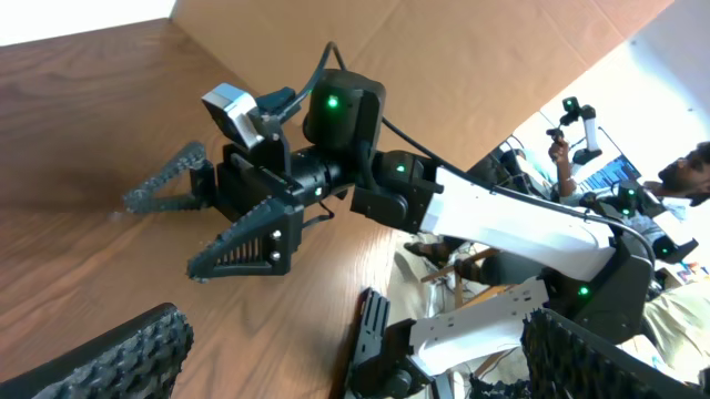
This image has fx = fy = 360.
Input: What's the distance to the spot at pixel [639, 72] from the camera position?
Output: Somewhere near 305.1cm.
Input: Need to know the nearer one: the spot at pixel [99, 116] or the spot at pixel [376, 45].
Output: Going with the spot at pixel [99, 116].
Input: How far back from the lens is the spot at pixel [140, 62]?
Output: It's roughly 73.4cm from the lens.
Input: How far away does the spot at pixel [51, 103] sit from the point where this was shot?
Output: Around 55.3cm.
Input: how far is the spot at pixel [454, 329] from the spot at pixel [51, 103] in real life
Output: It's about 68.7cm.
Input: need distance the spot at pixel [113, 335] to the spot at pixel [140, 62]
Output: I'd say 83.0cm.
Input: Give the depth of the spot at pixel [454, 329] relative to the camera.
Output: I'd estimate 47.3cm.
